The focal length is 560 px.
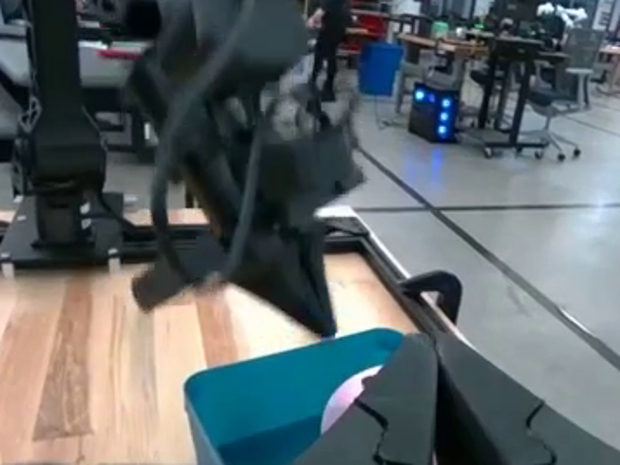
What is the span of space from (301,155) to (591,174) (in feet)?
15.426

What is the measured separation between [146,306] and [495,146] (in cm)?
468.6

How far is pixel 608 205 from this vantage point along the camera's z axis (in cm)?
369.7

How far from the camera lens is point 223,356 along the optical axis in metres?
0.543

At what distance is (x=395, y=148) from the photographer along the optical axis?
453.4 cm

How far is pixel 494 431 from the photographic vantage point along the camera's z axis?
0.209ft

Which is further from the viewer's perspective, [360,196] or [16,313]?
[360,196]

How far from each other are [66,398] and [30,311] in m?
0.151

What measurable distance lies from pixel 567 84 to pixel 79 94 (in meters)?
4.860

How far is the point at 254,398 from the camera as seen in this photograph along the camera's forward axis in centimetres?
43.4

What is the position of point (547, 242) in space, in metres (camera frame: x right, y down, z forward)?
(1.337, 0.052, 3.032)

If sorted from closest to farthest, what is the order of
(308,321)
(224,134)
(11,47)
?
(224,134), (308,321), (11,47)

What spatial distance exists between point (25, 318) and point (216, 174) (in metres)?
0.341

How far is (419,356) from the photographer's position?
90 millimetres

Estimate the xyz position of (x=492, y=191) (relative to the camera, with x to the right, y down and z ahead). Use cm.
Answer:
(125.4, -28.0, 376.5)

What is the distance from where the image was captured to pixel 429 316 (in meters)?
0.615

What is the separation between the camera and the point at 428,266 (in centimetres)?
265.2

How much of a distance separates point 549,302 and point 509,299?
18.2 centimetres

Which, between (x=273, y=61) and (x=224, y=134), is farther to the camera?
(x=224, y=134)

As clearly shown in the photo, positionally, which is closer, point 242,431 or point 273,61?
point 273,61

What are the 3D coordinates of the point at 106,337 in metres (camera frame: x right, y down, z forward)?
(-0.191, 0.101, 0.559)

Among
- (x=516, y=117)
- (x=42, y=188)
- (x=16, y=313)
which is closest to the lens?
(x=16, y=313)

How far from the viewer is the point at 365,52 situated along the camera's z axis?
590.5 cm
